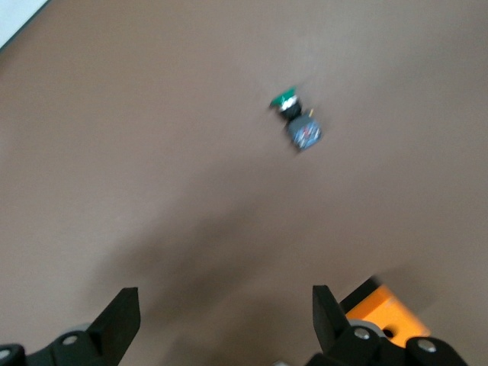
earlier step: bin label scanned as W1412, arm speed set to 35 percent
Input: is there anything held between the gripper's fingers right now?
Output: no, nothing between them
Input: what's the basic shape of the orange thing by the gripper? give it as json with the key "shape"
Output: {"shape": "block"}
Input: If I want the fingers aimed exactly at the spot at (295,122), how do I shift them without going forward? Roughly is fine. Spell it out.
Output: seventy-nine millimetres to the right / one hundred fourteen millimetres up
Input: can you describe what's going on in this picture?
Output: a robot gripper with black fingers is over a plain brownish surface, with an orange and black block by the right finger. further up there's a small toy-like object with a green top and a blue-grey lower part. a soft shadow falls across the middle, and a pale corner of something shows at the top left.
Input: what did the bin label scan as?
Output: the bin label scanned as W1412.
